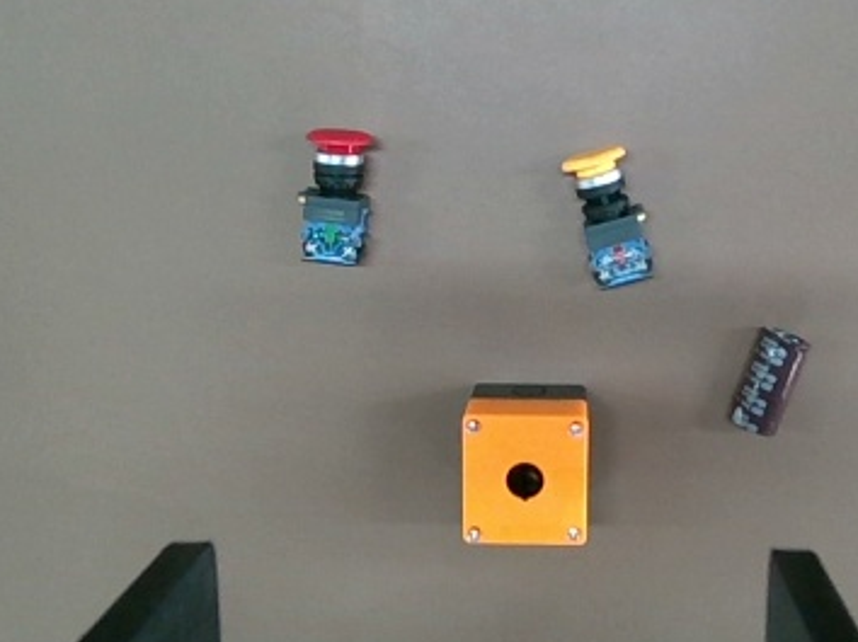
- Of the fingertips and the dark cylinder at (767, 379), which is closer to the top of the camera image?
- The dark cylinder at (767, 379) is closer to the top edge than the fingertips.
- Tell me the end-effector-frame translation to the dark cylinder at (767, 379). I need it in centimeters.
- The TCP reaches the dark cylinder at (767, 379) after a tool-frame translation of 13.7 cm right, 7.5 cm down and 39.2 cm forward.
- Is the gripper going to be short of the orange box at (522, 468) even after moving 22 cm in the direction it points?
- Yes
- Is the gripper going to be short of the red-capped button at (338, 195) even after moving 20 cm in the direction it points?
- Yes
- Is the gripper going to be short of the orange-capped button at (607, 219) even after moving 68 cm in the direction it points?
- No
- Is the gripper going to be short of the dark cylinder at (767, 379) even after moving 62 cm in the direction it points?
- No
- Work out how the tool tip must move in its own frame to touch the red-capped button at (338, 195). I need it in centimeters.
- The gripper should go 11.9 cm left, 3.5 cm up and 40.2 cm forward.
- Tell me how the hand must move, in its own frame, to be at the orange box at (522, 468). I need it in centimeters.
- The hand-frame displacement from the fingertips to the orange box at (522, 468) is 1.0 cm left, 12.6 cm down and 38.2 cm forward.
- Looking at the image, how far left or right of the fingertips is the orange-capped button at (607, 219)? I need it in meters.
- 0.040 m right, approximately.
